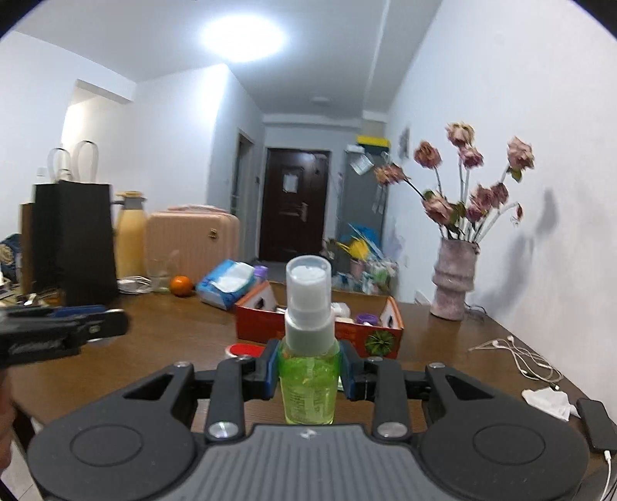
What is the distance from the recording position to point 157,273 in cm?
79.5

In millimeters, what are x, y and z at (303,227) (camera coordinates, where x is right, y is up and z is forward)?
(-118, 894, 5065)

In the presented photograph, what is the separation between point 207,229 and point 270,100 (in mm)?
3933

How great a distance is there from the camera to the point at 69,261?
1.523ft

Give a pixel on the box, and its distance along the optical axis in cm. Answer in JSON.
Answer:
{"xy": [268, 322], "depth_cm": 54.5}

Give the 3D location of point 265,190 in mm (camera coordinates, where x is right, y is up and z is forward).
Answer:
(-813, 1580, 4974)

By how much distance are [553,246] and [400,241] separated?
6.183 ft

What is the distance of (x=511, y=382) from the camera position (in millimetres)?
437

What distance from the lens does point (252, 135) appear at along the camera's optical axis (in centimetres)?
406.4

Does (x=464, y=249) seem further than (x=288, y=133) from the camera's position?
No

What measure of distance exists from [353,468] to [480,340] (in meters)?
0.746

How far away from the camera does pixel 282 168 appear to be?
4864 mm

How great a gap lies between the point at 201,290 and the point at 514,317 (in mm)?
910

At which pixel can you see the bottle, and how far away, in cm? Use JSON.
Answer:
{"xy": [309, 370], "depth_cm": 11.8}

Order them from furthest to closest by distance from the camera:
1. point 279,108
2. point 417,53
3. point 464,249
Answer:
point 279,108, point 417,53, point 464,249

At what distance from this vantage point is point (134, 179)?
2.862 meters

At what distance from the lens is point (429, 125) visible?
164.0cm

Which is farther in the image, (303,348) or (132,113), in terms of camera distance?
(132,113)

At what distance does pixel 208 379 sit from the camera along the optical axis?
90 millimetres
